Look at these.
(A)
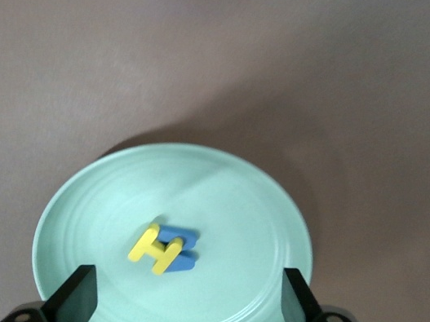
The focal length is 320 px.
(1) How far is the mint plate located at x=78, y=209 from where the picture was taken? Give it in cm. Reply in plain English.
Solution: Looking through the camera, the mint plate located at x=78, y=209 is about 22.2 centimeters away.
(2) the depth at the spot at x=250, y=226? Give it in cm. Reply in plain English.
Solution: The distance from the camera to the spot at x=250, y=226 is 23.7 centimeters.
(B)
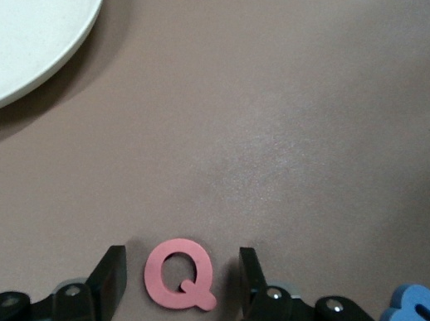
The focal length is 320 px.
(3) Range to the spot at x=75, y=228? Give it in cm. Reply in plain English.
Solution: The depth of the spot at x=75, y=228 is 16.2 centimeters.
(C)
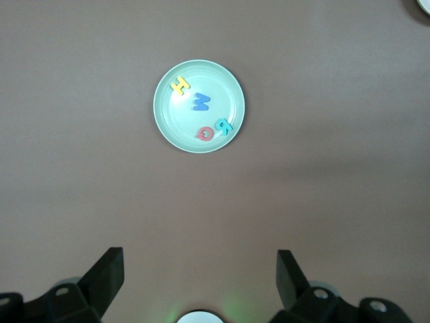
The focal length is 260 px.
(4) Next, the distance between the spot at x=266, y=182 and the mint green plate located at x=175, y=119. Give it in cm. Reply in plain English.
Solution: In the real scene, the spot at x=266, y=182 and the mint green plate located at x=175, y=119 are separated by 26.1 centimeters, point to point.
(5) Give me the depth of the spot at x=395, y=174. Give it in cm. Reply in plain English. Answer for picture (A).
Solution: The depth of the spot at x=395, y=174 is 23.7 centimeters.
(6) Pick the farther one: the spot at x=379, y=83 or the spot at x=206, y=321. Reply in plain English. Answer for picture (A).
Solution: As for the spot at x=379, y=83 and the spot at x=206, y=321, the farther away is the spot at x=206, y=321.
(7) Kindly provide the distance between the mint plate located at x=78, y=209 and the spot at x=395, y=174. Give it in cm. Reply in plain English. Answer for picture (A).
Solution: Going straight from the mint plate located at x=78, y=209 to the spot at x=395, y=174 covers 23.4 centimeters.
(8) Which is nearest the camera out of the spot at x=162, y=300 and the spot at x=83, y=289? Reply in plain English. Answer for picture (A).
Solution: Comparing the spot at x=162, y=300 with the spot at x=83, y=289, the nearer to the camera is the spot at x=83, y=289.
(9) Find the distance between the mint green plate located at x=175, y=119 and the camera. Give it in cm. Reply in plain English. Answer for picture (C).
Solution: The distance between the lens and the mint green plate located at x=175, y=119 is 59.1 centimeters.
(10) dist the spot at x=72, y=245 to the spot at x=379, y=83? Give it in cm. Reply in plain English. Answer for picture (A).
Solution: distance from the spot at x=72, y=245 to the spot at x=379, y=83 is roughly 24.8 centimeters
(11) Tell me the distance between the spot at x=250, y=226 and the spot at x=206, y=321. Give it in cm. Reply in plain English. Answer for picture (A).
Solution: A straight line from the spot at x=250, y=226 to the spot at x=206, y=321 would be 9.8 centimeters long.
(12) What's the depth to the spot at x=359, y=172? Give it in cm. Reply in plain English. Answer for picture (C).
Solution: The camera sees the spot at x=359, y=172 at a depth of 62.6 centimeters.
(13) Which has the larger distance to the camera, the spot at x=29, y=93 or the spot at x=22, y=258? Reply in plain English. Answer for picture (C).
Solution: In terms of distance to the camera, between the spot at x=29, y=93 and the spot at x=22, y=258 the larger belongs to the spot at x=22, y=258.
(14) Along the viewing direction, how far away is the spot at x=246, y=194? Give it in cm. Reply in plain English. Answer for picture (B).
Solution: The camera is separated from the spot at x=246, y=194 by 17.6 centimeters.
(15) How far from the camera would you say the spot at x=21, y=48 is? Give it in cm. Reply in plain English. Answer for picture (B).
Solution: Along the camera's viewing axis, the spot at x=21, y=48 is 19.0 centimeters out.
